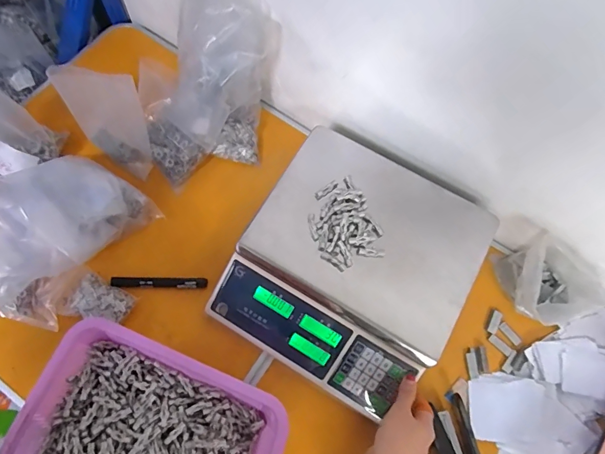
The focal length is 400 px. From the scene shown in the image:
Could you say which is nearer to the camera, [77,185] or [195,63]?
[77,185]

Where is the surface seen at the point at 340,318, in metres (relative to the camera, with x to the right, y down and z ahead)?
(0.049, 0.118, 0.520)

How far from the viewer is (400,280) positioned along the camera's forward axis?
52.1cm

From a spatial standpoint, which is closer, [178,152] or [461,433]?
[461,433]

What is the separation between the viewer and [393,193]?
55.8 cm

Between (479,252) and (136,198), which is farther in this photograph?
(136,198)

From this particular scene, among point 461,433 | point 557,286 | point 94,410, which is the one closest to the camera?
point 94,410

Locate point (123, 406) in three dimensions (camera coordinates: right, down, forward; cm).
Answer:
(-22.7, 22.7, 48.7)

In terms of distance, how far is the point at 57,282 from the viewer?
0.554 m

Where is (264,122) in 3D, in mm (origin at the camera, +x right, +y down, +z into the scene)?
(-66, -181, 685)

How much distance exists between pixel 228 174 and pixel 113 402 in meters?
0.378

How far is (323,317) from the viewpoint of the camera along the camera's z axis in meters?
0.525

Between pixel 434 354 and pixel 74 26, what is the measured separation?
2.819 feet

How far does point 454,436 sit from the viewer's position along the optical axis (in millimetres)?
547

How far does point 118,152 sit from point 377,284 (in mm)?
462

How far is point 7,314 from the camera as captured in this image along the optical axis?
0.546 m

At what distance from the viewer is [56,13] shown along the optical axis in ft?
2.641

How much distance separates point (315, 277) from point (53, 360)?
1.133 ft

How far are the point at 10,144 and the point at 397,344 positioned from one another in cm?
62.6

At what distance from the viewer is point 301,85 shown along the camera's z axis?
2.025 ft

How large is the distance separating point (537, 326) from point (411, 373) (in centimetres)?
23.1

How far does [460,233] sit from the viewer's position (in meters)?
0.545

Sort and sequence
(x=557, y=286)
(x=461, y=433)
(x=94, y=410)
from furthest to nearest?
(x=557, y=286) > (x=461, y=433) > (x=94, y=410)
